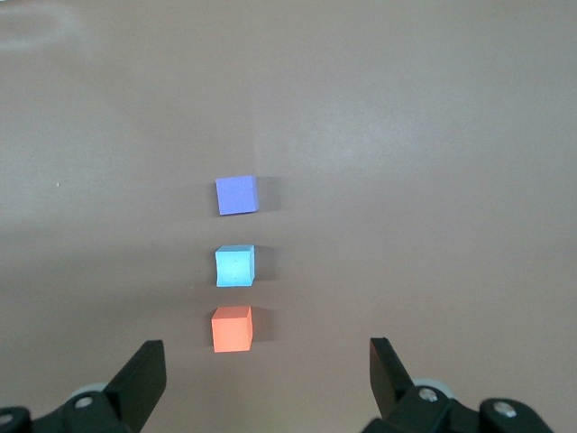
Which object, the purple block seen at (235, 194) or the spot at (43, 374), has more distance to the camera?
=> the spot at (43, 374)
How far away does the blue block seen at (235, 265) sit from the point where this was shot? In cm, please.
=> about 59.3cm
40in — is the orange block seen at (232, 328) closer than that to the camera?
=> yes
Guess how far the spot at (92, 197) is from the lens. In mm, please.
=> about 643mm
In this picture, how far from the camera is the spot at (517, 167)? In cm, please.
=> about 62.2cm
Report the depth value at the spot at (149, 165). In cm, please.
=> about 63.4cm
